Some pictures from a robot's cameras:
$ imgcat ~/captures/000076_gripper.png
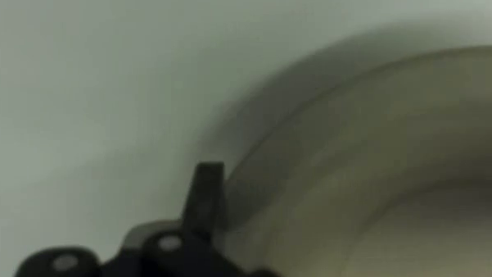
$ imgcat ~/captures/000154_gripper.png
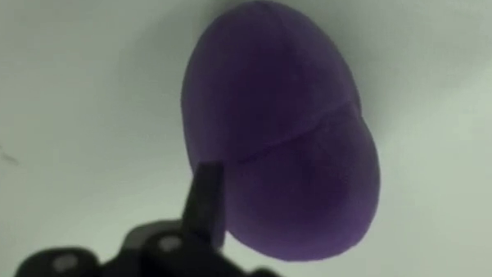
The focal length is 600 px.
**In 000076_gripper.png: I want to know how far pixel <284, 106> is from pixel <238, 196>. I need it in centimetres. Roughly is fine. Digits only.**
4

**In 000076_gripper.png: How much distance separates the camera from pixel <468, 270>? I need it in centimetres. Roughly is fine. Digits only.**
18

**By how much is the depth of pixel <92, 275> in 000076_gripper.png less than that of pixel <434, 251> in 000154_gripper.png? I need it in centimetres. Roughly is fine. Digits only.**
14

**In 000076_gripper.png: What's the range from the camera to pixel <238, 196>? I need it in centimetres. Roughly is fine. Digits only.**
16

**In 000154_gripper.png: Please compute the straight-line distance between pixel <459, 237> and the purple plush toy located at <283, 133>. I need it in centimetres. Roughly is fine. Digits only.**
12

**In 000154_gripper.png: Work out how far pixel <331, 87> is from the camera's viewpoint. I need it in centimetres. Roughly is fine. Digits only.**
18

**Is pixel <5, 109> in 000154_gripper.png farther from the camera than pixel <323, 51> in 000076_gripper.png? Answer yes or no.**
yes

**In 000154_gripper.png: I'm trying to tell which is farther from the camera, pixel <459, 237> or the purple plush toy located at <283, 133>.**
pixel <459, 237>

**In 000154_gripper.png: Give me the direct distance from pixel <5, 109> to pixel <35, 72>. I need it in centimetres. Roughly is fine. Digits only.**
2

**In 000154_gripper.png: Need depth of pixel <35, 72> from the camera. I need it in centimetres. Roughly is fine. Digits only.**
24

